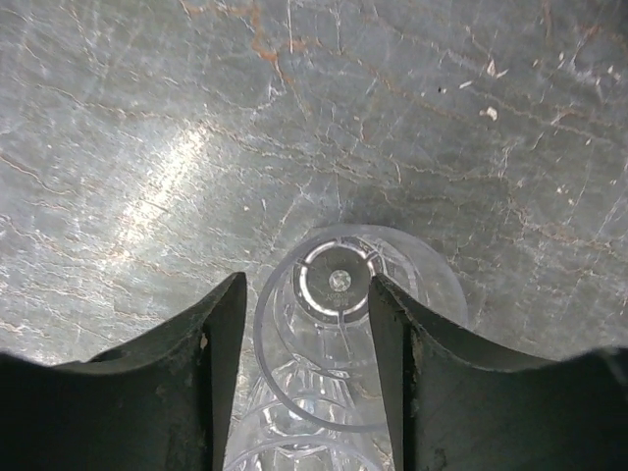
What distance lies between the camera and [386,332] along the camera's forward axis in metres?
0.12

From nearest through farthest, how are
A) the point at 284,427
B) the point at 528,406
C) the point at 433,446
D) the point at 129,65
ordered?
the point at 528,406, the point at 433,446, the point at 129,65, the point at 284,427

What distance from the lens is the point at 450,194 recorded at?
231 mm

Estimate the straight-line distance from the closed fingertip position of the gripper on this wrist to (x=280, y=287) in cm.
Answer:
8.8

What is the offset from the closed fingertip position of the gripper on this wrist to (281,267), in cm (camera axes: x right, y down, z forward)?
(-1.7, 0.1, 8.3)

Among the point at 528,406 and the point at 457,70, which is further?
the point at 457,70

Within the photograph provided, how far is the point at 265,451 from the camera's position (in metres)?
0.24

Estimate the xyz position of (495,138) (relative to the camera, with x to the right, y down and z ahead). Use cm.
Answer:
(10.9, -5.8, 22.8)

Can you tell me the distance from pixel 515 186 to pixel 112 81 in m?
0.24

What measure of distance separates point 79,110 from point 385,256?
0.20 metres

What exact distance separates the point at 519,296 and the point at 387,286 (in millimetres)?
158

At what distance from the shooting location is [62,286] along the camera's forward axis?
22.8 centimetres

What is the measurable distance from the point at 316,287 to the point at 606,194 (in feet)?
0.62

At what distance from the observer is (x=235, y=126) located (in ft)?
0.72

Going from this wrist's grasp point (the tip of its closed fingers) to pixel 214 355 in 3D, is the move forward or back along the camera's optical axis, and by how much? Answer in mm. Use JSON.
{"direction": "back", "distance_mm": 50}

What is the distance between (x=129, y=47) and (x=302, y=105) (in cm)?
10.2

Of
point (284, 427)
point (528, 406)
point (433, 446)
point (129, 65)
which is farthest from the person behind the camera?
point (284, 427)

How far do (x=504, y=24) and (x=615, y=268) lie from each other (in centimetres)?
16.7

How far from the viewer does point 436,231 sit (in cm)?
23.4

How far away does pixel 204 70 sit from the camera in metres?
0.21

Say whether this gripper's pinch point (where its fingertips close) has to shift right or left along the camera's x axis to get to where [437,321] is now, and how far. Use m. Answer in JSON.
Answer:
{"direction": "right", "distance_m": 0.034}

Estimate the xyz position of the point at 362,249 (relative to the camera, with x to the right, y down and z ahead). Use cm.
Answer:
(3.0, 0.8, 23.3)

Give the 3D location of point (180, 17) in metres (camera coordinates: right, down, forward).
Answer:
(-0.073, -0.121, 0.210)

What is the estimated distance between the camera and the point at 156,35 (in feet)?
0.69

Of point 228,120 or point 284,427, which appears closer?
point 228,120

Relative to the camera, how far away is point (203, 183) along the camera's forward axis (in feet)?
0.73

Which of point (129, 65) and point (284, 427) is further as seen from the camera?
point (284, 427)
